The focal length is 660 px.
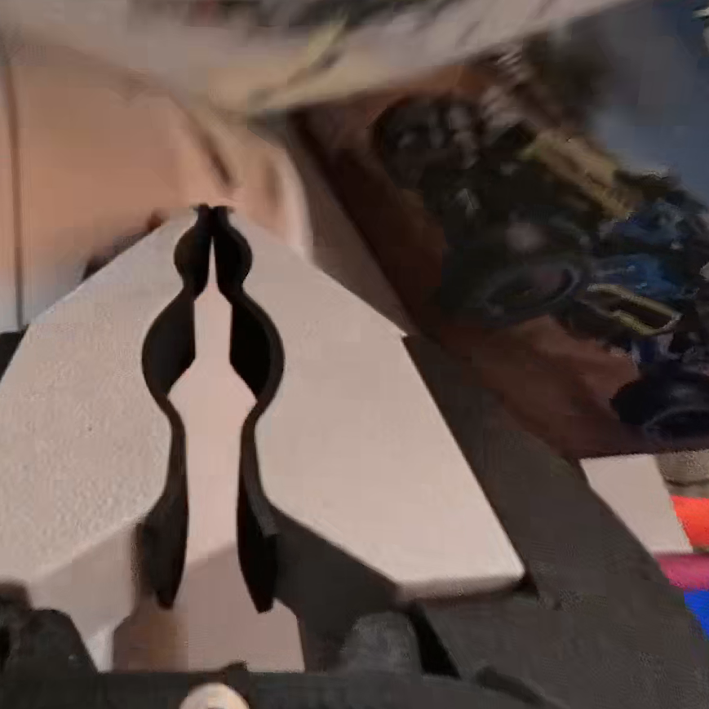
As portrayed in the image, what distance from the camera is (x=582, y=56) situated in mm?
205

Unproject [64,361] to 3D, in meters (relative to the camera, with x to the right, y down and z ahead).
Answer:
(-0.040, 0.001, 0.084)

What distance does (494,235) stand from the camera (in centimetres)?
25.0

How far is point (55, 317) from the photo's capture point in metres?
0.090

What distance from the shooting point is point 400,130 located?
0.766 ft

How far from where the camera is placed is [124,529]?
0.221 ft

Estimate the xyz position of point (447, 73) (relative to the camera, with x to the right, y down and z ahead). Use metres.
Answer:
(0.028, -0.094, 0.216)

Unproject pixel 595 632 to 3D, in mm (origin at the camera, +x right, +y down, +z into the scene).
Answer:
(20, 24, 70)

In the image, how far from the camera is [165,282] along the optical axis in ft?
0.331

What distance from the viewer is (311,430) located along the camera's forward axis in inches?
3.23

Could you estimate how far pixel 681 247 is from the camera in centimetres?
23.7

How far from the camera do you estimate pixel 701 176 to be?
8.68 inches
